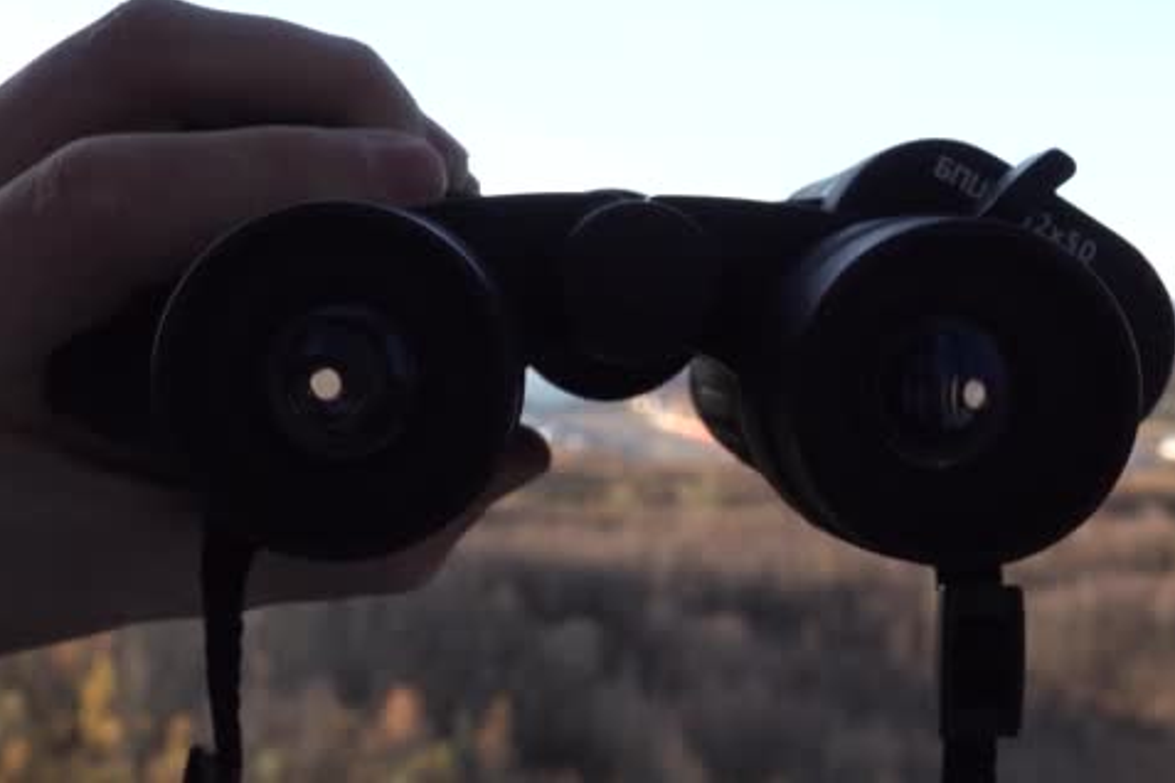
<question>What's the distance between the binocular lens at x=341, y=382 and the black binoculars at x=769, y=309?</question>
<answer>2 in</answer>
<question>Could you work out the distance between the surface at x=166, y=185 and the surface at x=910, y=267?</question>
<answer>4 in</answer>
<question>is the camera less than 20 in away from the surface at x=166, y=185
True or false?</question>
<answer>true</answer>
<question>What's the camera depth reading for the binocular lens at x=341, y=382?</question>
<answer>10 in</answer>
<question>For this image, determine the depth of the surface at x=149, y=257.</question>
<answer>10 in</answer>
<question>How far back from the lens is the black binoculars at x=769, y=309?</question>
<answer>11 in</answer>
